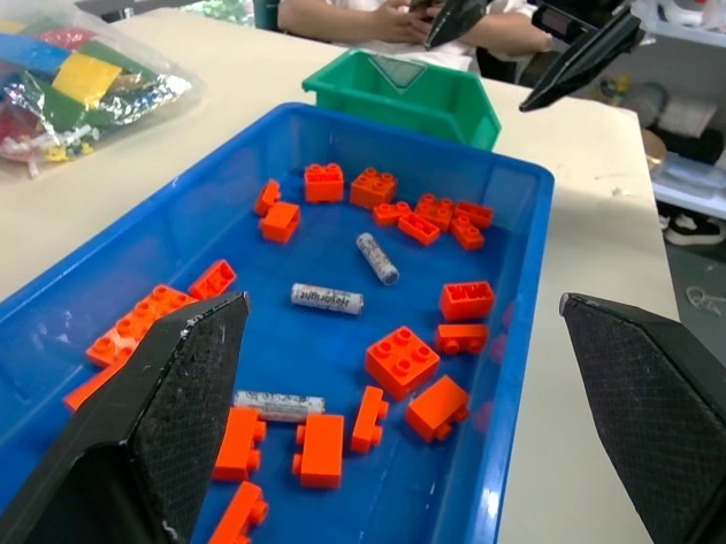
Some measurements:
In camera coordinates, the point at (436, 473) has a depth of 22 cm.
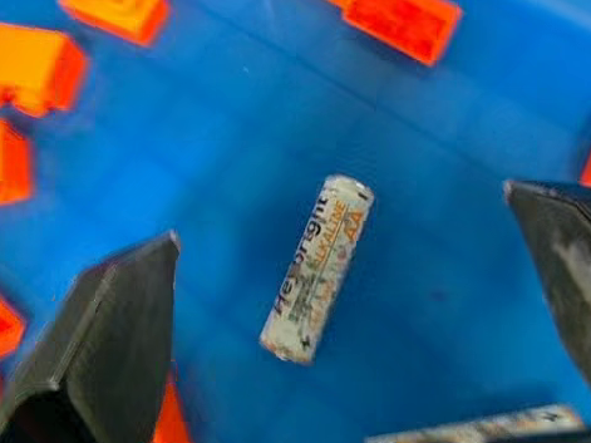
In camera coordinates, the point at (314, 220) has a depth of 13 cm.
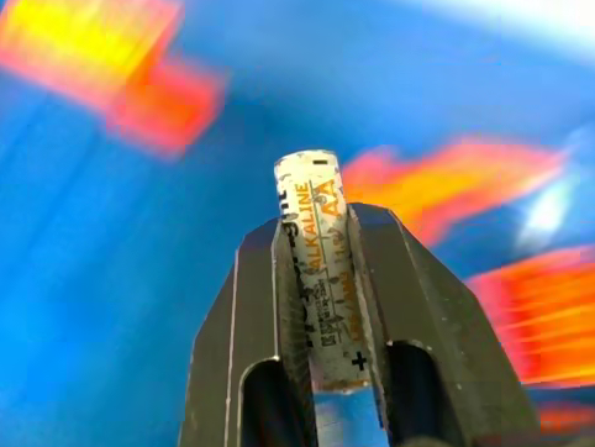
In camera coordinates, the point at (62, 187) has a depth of 15 cm.
